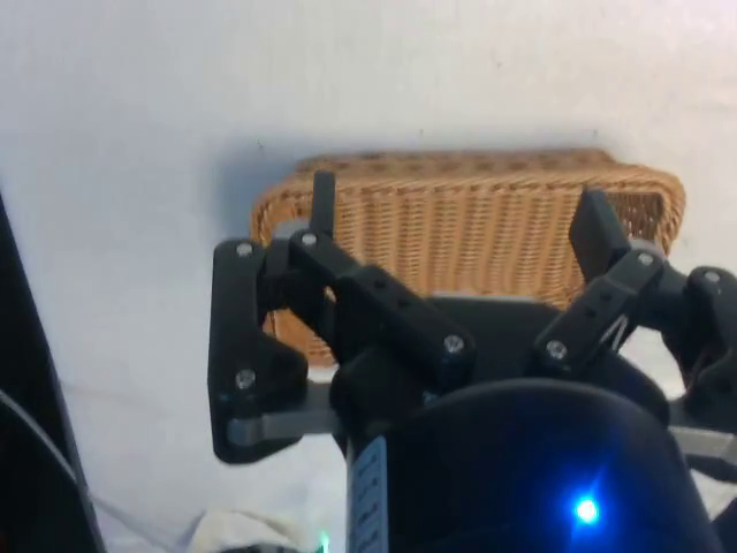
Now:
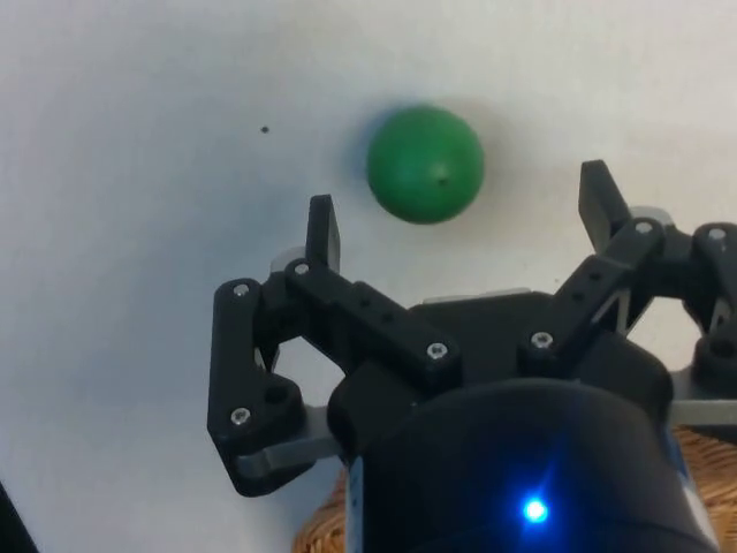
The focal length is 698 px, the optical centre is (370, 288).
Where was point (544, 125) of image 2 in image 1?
out of view
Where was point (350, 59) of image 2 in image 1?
out of view
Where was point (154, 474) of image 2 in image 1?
[131, 183]
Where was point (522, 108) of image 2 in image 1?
out of view
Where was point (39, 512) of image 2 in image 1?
[28, 217]
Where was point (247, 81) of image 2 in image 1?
out of view
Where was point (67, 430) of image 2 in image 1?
[62, 131]
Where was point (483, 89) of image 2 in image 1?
out of view
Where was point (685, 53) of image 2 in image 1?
out of view
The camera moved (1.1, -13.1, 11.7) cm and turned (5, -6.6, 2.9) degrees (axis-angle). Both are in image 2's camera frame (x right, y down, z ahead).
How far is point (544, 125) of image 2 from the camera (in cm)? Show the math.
In image 1: out of view, so can't triangulate
Depth ~ 27.5 cm
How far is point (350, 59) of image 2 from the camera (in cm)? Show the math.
In image 1: out of view, so can't triangulate
Depth ~ 25.8 cm
